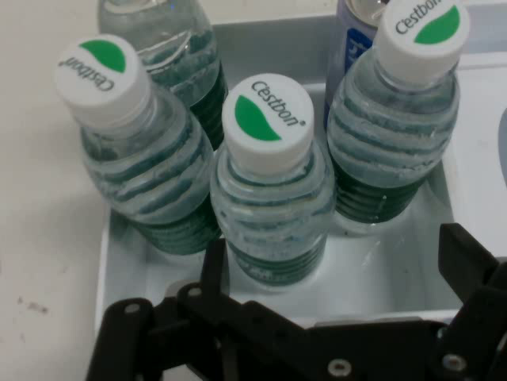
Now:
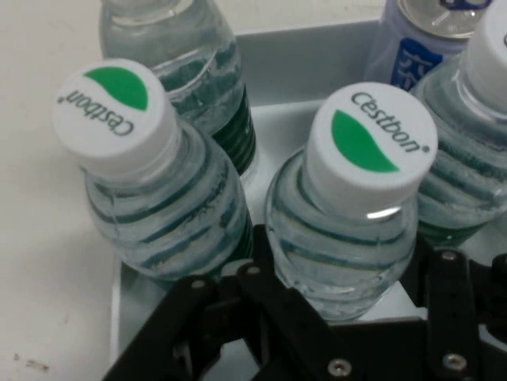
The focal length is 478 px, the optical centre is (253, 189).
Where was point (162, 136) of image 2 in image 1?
[137, 94]
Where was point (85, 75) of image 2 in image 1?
[80, 45]
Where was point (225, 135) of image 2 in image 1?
[202, 108]
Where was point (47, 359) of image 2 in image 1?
[46, 302]
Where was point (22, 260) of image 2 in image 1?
[28, 218]
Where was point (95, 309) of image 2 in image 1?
[90, 261]
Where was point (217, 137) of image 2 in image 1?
[195, 110]
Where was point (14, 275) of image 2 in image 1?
[20, 230]
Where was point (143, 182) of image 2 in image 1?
[123, 130]
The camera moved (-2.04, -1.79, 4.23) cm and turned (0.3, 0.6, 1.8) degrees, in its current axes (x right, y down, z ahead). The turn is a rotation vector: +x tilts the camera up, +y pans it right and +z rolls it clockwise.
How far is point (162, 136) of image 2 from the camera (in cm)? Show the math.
In image 1: (137, 94)
Lens distortion: small
Without the rotation = (137, 94) rotated by (-0.3, -0.6, -1.8) degrees = (129, 100)
Shift in y = 100 − 136 = -36 px
Pixels from centre = 100 − 189 = -89 px
Depth = (focal length × move down − pixels from centre × move ahead) / shift = (478 × (-1.79) − (-89) × 4.23) / (-36) = (-855.62 − (-376.47)) / (-36) = -479.15 / (-36) = 13.3 cm
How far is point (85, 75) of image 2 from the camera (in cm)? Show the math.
In image 1: (80, 45)
Lens distortion: small
Without the rotation = (80, 45) rotated by (-0.3, -0.6, -1.8) degrees = (70, 53)
Shift in y = 53 − 75 = -22 px
Pixels from centre = 53 − 189 = -136 px
Depth = (focal length × move down − pixels from centre × move ahead) / shift = (478 × (-1.79) − (-136) × 4.23) / (-22) = (-855.62 − (-575.28)) / (-22) = -280.34 / (-22) = 12.7 cm
